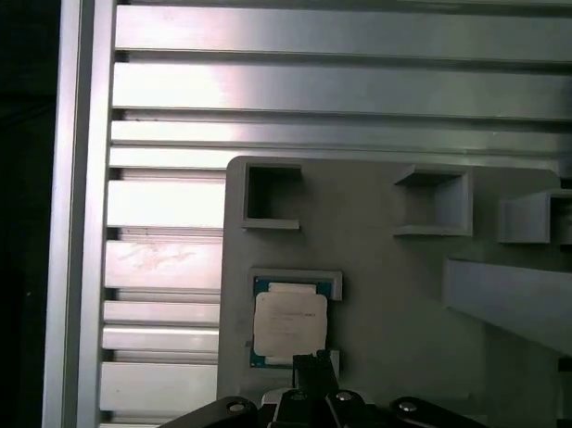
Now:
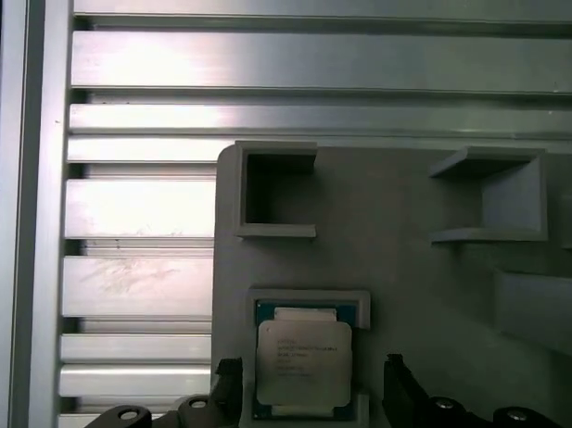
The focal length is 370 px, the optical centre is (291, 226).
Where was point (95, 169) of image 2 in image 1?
[130, 172]
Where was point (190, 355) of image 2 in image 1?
[203, 319]
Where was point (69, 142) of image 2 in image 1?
[110, 151]
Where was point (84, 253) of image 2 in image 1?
[121, 238]
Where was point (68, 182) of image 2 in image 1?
[109, 182]
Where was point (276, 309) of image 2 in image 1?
[270, 284]
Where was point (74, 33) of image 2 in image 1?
[115, 65]
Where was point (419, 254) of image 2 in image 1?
[383, 244]
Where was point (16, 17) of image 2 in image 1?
[70, 51]
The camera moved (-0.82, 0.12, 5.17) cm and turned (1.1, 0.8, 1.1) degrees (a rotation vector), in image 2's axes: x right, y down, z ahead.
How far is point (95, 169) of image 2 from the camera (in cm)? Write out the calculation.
Same point in image 1: (130, 172)
Lens distortion: small
Without the rotation = (130, 172) rotated by (-1.1, -0.8, -1.1) degrees = (123, 182)
Disparity in x = 123 − 95 = 28 px
Pixels from centre = 123 − 291 = -168 px
Depth = (focal length × move right − pixels from centre × move ahead) / disparity = (370 × (-0.82) − (-168) × 5.17) / 28 = (-303.4 − (-868.56)) / 28 = 565.16 / 28 = 20.2 cm
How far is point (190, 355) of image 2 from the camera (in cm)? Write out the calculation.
Same point in image 1: (203, 319)
Lens distortion: small
Without the rotation = (203, 319) rotated by (-1.1, -0.8, -1.1) degrees = (199, 329)
Disparity in y = 329 − 355 = -26 px
Pixels from centre = 329 − 226 = 103 px
Depth = (focal length × move down − pixels from centre × move ahead) / disparity = (370 × 0.12 − 103 × 5.17) / (-26) = (44.4 − 532.51) / (-26) = -488.11 / (-26) = 18.8 cm
